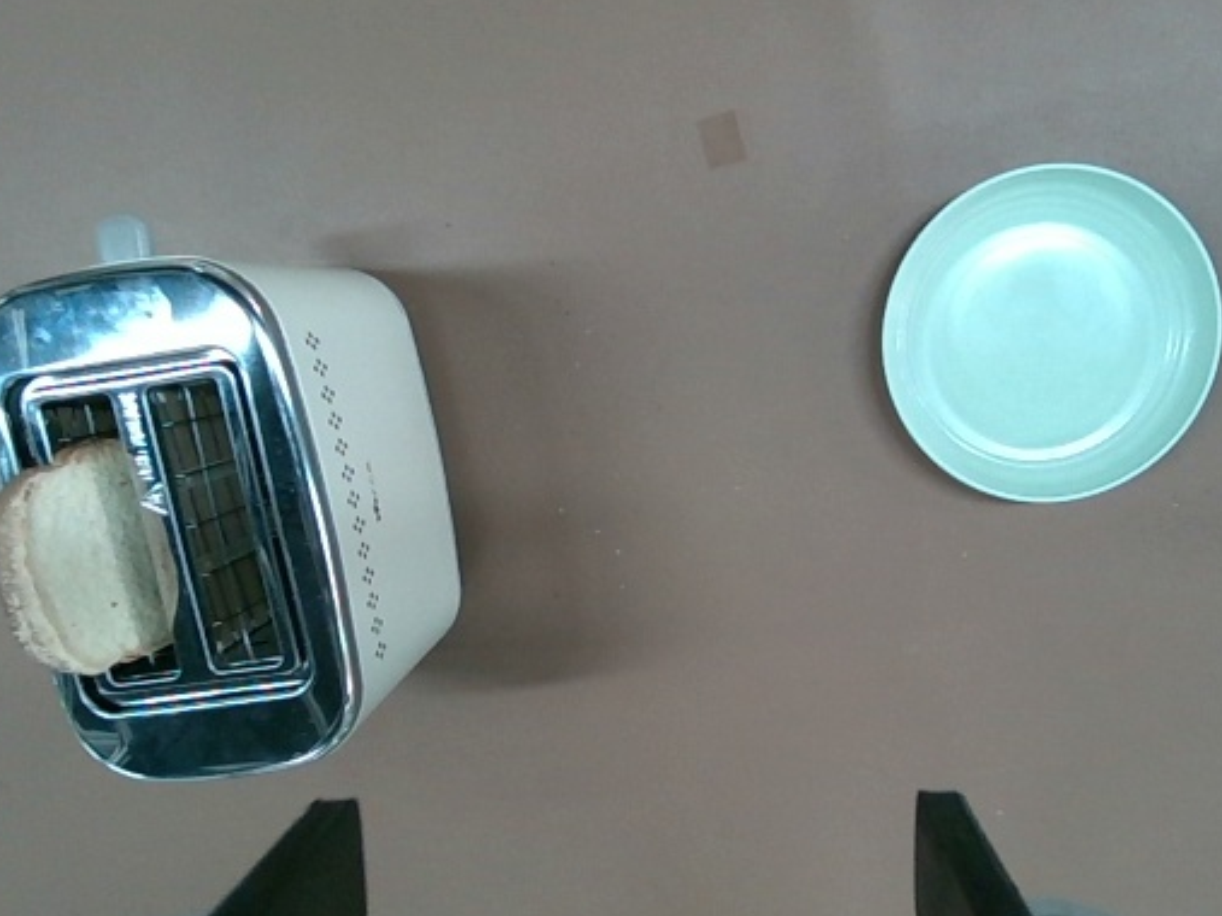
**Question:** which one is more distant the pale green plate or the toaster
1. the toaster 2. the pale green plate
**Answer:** 2. the pale green plate

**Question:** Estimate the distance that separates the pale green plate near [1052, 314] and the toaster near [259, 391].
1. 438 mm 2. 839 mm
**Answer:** 1. 438 mm

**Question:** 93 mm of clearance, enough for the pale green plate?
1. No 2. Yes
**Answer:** 1. No

